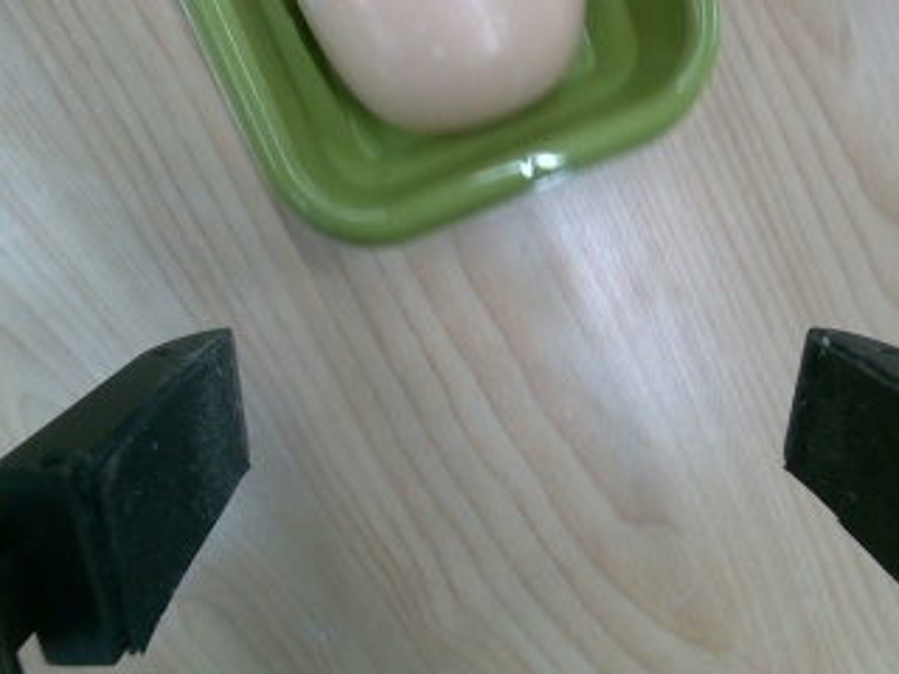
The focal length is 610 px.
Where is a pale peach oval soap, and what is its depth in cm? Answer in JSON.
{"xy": [442, 49], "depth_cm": 11.0}
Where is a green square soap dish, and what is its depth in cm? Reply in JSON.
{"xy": [448, 155], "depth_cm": 12.1}
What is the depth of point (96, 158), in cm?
14.0
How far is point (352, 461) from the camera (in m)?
0.164
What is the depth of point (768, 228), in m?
0.162
